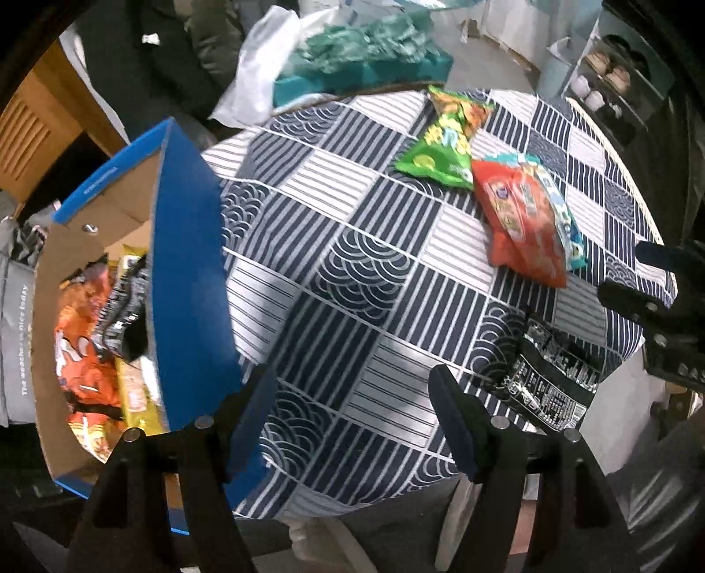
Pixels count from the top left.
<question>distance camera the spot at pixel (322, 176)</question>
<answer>approximately 251 mm</answer>
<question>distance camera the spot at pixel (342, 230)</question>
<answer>approximately 236 mm</answer>
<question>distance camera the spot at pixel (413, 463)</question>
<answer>approximately 174 mm</answer>
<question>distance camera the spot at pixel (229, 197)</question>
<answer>approximately 253 mm</answer>
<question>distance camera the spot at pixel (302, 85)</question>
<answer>approximately 322 mm</answer>
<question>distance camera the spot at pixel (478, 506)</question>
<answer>approximately 42 mm</answer>
